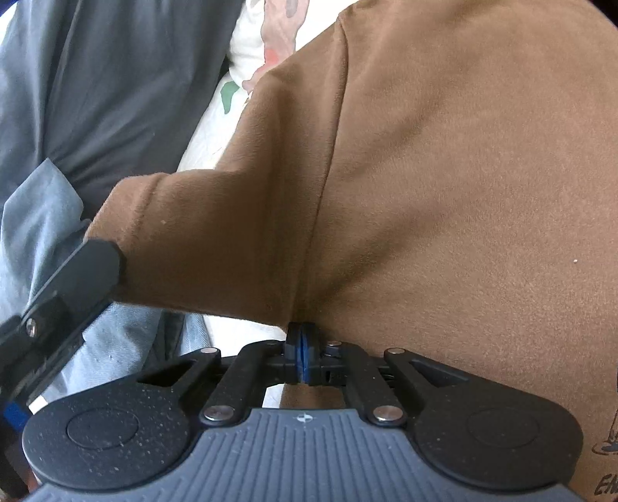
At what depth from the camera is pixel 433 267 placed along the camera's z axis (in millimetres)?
108

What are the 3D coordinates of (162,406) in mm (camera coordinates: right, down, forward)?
(-33, 35, 54)

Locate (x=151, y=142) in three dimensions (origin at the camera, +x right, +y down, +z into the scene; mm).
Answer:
(-197, -149, 308)

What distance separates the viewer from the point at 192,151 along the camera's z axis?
12.39 inches

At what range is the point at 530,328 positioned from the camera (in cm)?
7.6

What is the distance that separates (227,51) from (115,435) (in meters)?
0.393

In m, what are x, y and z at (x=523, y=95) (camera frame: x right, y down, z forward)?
(0.102, -0.076, 0.086)

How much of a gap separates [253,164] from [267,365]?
0.087 metres

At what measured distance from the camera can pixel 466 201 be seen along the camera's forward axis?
0.102 m

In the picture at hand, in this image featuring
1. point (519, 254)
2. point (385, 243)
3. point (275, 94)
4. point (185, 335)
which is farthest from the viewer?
point (185, 335)

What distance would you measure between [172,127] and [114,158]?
9.3 cm

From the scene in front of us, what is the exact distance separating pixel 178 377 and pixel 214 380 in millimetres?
11

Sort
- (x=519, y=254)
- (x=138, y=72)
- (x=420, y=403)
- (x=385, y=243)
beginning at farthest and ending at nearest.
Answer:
(x=138, y=72) → (x=385, y=243) → (x=519, y=254) → (x=420, y=403)

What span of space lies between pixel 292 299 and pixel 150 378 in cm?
8.9

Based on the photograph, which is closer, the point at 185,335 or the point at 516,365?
the point at 516,365

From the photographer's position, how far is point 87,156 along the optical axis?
0.935 ft

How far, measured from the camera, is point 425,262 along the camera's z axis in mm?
111

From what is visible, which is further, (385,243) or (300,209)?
(300,209)

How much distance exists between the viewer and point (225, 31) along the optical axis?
0.841 feet

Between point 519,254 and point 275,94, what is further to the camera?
point 275,94

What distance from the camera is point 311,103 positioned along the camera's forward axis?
0.157 m

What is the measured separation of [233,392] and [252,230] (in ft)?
0.242

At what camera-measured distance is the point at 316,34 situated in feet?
0.600
